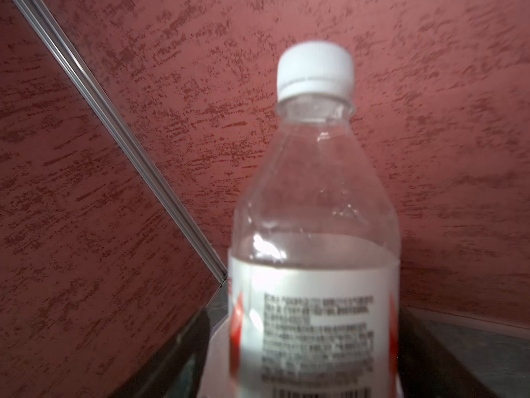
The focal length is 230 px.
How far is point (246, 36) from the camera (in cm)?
32.6
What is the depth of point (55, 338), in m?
0.48
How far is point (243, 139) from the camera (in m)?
0.44
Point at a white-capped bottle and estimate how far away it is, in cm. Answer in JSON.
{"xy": [284, 360], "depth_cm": 6.9}
